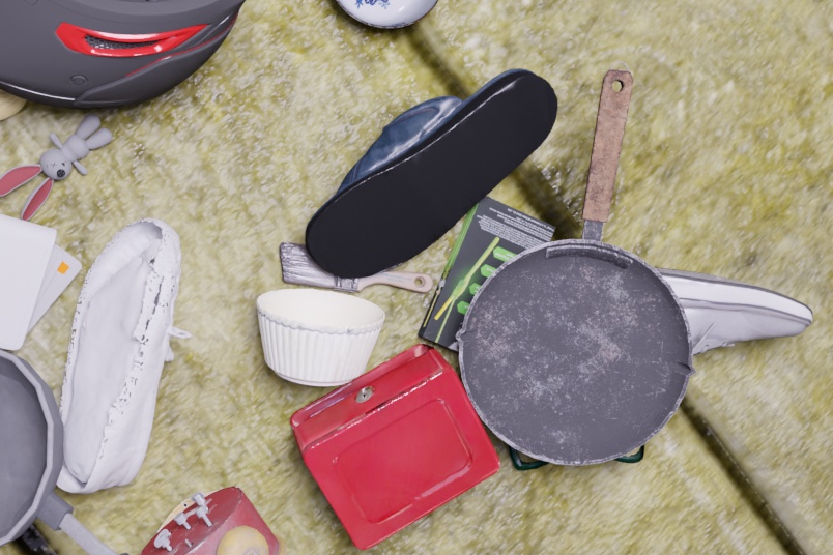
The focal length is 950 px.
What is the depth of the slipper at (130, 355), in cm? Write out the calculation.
Opposite edges: (146, 218), (101, 490)
Actual size across the line of sight ≈ 24.5 cm
Apparent size = √((146 − 101)² + (490 − 218)²) = 276 px
Depth = focal length × actual size ÷ apparent size = 950 × 24.5 ÷ 276 = 84.3 cm
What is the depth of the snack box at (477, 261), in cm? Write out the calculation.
Opposite edges: (527, 214), (420, 337)
Actual size across the line of sight ≈ 15.7 cm
Apparent size = √((527 − 420)² + (337 − 214)²) = 163 px
Depth = focal length × actual size ÷ apparent size = 950 × 15.7 ÷ 163 = 91.5 cm
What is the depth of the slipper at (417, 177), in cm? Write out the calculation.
Opposite edges: (317, 265), (555, 93)
Actual size across the line of sight ≈ 27.4 cm
Apparent size = √((555 − 317)² + (265 − 93)²) = 294 px
Depth = focal length × actual size ÷ apparent size = 950 × 27.4 ÷ 294 = 88.5 cm
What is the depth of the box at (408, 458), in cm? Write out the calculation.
Opposite edges: (318, 488), (468, 400)
Actual size across the line of sight ≈ 15.7 cm
Apparent size = √((468 − 318)² + (488 − 400)²) = 174 px
Depth = focal length × actual size ÷ apparent size = 950 × 15.7 ÷ 174 = 85.7 cm
